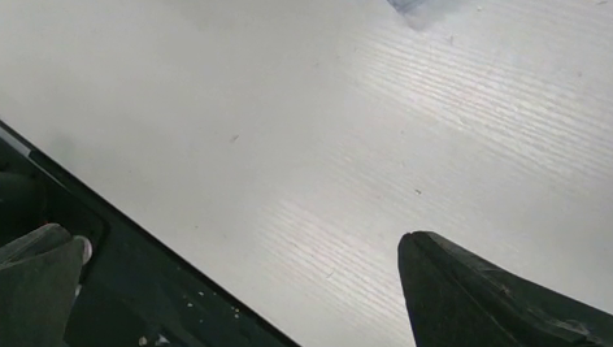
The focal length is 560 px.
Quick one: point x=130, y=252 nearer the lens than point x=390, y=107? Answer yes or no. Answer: No.
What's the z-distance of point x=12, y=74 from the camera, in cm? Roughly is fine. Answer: Roughly 58 centimetres.
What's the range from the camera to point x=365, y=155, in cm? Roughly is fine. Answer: Roughly 42 centimetres.
